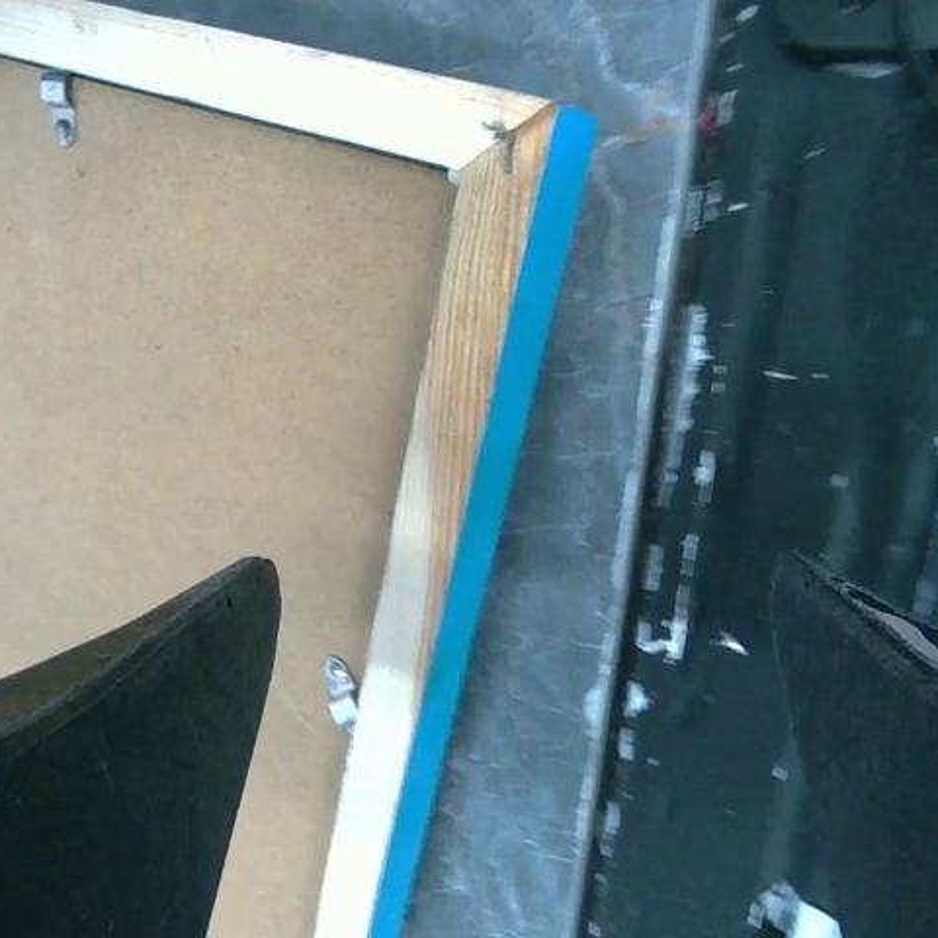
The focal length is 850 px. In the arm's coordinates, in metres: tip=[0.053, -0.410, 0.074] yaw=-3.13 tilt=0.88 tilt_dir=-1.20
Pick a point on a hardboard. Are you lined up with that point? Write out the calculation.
Hardboard: pixel (55, 356)
Going straight down, the gripper lands at: (619, 530)
Gap right in the image ≈ -0.143 m
Gap up in the image ≈ 0.044 m
Image right, in the arm's axes = (cos(yaw), sin(yaw)) = (cos(-3.13), sin(-3.13)) = (-1.000, -0.012)
Image up, in the arm's axes = (-sin(yaw), cos(yaw)) = (0.012, -1.000)
Move = gap right · image right + gap up · image up = -0.143 · (-1.000, -0.012) + 0.044 · (0.012, -1.000) = (0.144, -0.042) m
Target = tip + move = (0.053, -0.410) + (0.144, -0.042) = (0.197, -0.452) m
Distance to move = √(0.144² + (-0.042)²) = 0.150 m
Lined up (within 0.02 m)? 0.150 ≥ 0.02, so no
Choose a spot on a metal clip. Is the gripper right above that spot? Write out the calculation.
Metal clip: pixel (55, 83)
Going straight down, the gripper lands at: (619, 530)
Gap right in the image ≈ -0.126 m
Gap up in the image ≈ 0.108 m
Image right, in the arm's axes = (cos(yaw), sin(yaw)) = (cos(-3.13), sin(-3.13)) = (-1.000, -0.012)
Image up, in the arm's axes = (-sin(yaw), cos(yaw)) = (0.012, -1.000)
Move = gap right · image right + gap up · image up = -0.126 · (-1.000, -0.012) + 0.108 · (0.012, -1.000) = (0.127, -0.106) m
Target = tip + move = (0.053, -0.410) + (0.127, -0.106) = (0.180, -0.516) m
Distance to move = √(0.127² + (-0.106)²) = 0.165 m
Lined up (within 0.02 m)? 0.165 ≥ 0.02, so no
